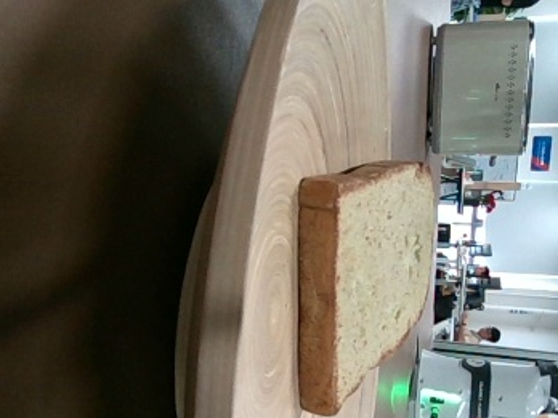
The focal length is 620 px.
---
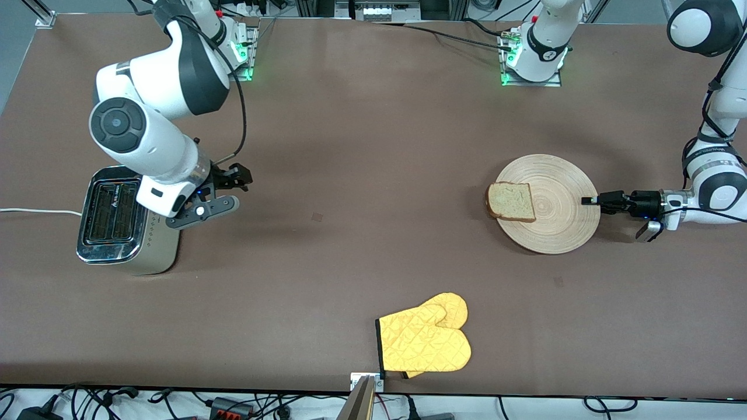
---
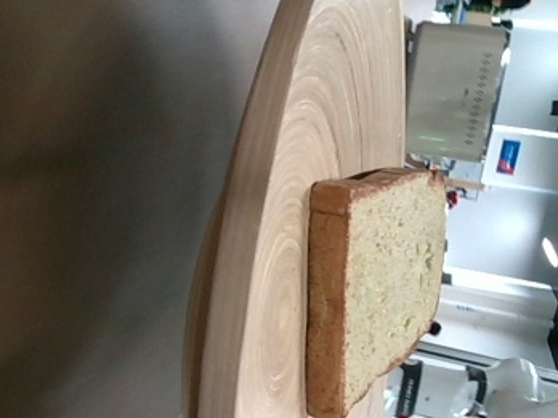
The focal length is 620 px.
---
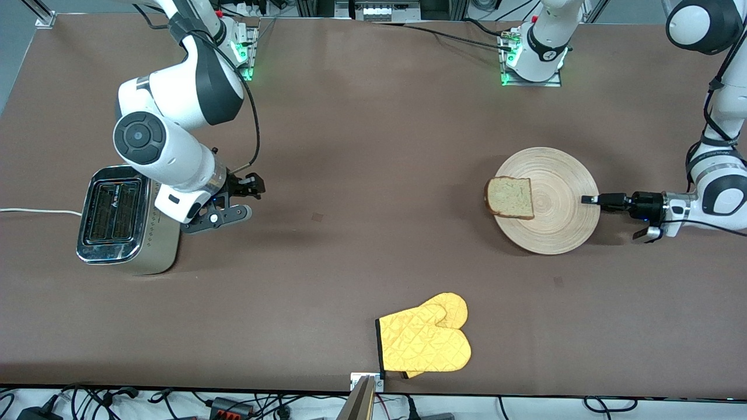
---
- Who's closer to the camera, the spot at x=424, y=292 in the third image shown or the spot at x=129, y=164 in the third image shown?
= spot at x=129, y=164 in the third image shown
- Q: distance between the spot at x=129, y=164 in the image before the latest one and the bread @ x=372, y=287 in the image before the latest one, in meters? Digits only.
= 0.113
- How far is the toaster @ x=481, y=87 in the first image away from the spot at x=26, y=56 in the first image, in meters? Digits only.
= 1.153
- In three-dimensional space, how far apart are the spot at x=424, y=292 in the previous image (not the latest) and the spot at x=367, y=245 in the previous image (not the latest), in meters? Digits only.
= 0.088
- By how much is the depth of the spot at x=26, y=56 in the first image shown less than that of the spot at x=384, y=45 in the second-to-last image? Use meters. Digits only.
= 0.170
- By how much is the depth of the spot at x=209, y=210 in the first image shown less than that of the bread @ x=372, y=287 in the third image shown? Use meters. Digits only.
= 0.120
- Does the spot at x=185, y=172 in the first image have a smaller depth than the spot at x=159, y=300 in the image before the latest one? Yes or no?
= Yes.
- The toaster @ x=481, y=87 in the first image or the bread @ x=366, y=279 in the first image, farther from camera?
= toaster
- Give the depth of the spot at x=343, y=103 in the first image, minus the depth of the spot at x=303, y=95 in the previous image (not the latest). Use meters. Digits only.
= 0.074
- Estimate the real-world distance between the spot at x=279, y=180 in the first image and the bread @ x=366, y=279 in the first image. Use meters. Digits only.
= 0.079
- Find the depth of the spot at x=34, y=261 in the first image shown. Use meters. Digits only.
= 0.135
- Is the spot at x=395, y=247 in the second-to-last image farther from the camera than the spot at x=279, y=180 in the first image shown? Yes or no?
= Yes.
